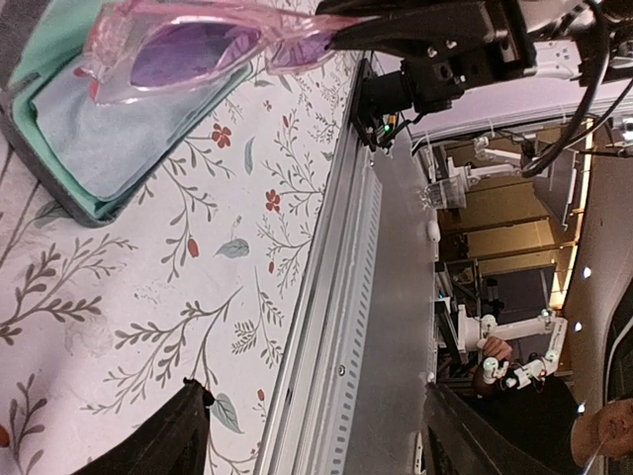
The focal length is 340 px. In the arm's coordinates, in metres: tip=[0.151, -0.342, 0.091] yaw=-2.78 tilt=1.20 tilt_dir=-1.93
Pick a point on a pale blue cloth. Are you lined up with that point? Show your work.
Pale blue cloth: at (106, 145)
Going straight down, the gripper lands at: (151, 374)
Gap right in the image ≈ -0.043 m
Gap up in the image ≈ 0.099 m
Image right, in the arm's axes = (cos(yaw), sin(yaw)) = (cos(-2.78), sin(-2.78)) = (-0.935, -0.354)
Image up, in the arm's axes = (-sin(yaw), cos(yaw)) = (0.354, -0.935)
Move = gap right × image right + gap up × image up = -0.043 × (-0.935, -0.354) + 0.099 × (0.354, -0.935) = (0.075, -0.077) m
Goal = tip + move = (0.151, -0.342) + (0.075, -0.077) = (0.226, -0.419) m
Length of the move = √(0.075² + (-0.077)²) = 0.107 m
Lined up (within 0.02 m)? 0.107 ≥ 0.02, so no
